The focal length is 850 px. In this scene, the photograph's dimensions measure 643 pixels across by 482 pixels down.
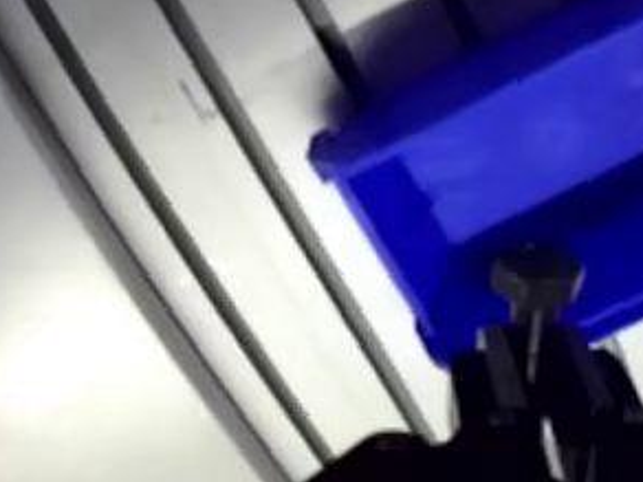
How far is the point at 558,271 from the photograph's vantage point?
0.162m

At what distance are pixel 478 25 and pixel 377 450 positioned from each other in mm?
236

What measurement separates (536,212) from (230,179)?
0.131 meters

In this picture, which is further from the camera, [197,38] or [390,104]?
[197,38]

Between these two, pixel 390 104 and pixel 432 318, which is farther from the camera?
pixel 432 318

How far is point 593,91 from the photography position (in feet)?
1.079

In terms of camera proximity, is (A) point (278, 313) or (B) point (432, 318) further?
(A) point (278, 313)

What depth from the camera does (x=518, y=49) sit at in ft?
0.956

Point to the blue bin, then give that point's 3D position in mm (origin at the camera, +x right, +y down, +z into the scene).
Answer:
[597,128], at (114, -47, 335)

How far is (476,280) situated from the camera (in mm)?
350

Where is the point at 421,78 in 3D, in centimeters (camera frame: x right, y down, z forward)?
(3.9, -6.5, 33.1)

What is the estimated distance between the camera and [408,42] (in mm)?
330

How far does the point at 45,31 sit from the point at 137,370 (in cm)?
16.1

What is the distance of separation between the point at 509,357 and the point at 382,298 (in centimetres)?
21.9

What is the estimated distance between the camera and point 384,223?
330 millimetres

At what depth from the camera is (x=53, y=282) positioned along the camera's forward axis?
373mm

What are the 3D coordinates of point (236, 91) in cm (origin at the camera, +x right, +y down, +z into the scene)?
(-3.5, -6.1, 34.2)

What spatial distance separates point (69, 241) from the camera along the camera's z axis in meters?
0.365
